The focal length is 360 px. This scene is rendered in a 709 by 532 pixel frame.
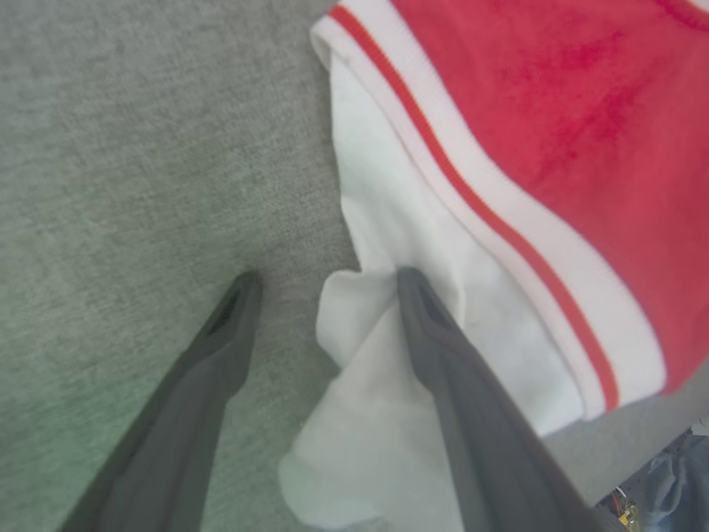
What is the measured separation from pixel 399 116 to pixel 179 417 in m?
0.080

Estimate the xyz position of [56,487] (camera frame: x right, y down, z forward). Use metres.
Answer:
(-0.076, 0.057, 0.088)

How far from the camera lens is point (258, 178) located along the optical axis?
0.087m

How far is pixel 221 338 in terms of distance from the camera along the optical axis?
0.255 ft

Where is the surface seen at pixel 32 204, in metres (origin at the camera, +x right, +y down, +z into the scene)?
(-0.070, -0.013, 0.074)

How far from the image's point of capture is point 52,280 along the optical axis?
7.8cm

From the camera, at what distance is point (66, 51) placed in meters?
0.071

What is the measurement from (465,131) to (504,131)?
0.016 metres

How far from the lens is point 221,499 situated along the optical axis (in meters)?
0.104

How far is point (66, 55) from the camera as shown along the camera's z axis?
0.234 feet

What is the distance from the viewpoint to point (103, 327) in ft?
0.271

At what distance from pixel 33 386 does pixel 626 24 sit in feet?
0.653

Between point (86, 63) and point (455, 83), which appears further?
point (455, 83)

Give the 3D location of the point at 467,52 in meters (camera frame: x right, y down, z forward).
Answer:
(0.030, -0.057, 0.094)

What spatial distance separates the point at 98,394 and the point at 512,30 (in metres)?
0.146

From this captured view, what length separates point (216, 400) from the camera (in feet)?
0.246

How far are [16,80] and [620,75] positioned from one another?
0.166 meters

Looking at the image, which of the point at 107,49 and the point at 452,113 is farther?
the point at 452,113

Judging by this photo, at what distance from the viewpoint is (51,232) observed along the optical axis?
0.076 metres

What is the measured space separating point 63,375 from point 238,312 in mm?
45
